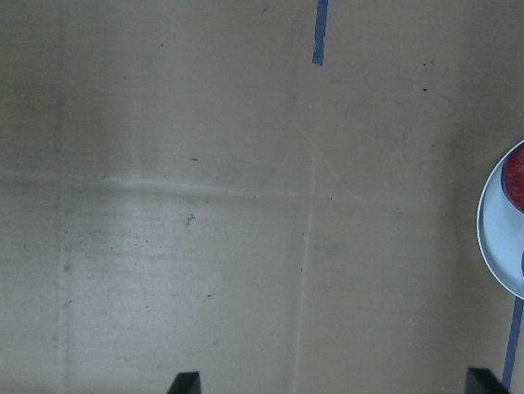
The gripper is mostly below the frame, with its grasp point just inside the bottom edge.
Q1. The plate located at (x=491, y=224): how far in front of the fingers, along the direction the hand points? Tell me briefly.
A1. 283 mm in the pointing direction.

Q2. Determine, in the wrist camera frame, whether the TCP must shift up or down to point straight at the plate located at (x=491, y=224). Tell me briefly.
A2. Up in the wrist-cam view.

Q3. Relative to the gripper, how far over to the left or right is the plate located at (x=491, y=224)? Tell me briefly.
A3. It's 181 mm right.

